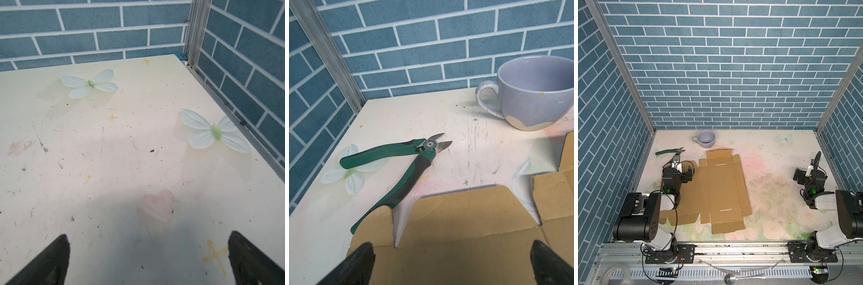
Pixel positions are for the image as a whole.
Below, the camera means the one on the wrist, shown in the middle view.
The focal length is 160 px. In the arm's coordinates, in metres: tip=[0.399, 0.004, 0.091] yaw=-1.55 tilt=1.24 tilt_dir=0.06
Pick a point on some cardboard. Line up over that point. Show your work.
Cardboard: pixel (475, 222)
Where the gripper would land: (458, 277)
Gap right in the picture ≈ 0.021 m
Gap up in the picture ≈ 0.048 m
Picture right, in the arm's axes = (cos(yaw), sin(yaw)) = (cos(-1.55), sin(-1.55)) = (0.021, -1.000)
Picture up, in the arm's axes = (-sin(yaw), cos(yaw)) = (1.000, 0.021)
Move = gap right · picture right + gap up · picture up = 0.021 · (0.021, -1.000) + 0.048 · (1.000, 0.021) = (0.048, -0.020) m
Target = tip + move = (0.399, 0.004) + (0.048, -0.020) = (0.447, -0.016) m
Length of the move = √(0.048² + (-0.020)²) = 0.052 m
Lined up to begin with (within 0.02 m)? 0.052 ≥ 0.02, so no
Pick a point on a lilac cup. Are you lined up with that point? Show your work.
Lilac cup: pixel (542, 93)
Where the gripper would land: (458, 277)
Gap right in the picture ≈ 0.118 m
Gap up in the picture ≈ 0.161 m
Picture right, in the arm's axes = (cos(yaw), sin(yaw)) = (cos(-1.55), sin(-1.55)) = (0.021, -1.000)
Picture up, in the arm's axes = (-sin(yaw), cos(yaw)) = (1.000, 0.021)
Move = gap right · picture right + gap up · picture up = 0.118 · (0.021, -1.000) + 0.161 · (1.000, 0.021) = (0.163, -0.115) m
Target = tip + move = (0.399, 0.004) + (0.163, -0.115) = (0.562, -0.111) m
Length of the move = √(0.163² + (-0.115)²) = 0.199 m
Lined up (within 0.02 m)? 0.199 ≥ 0.02, so no
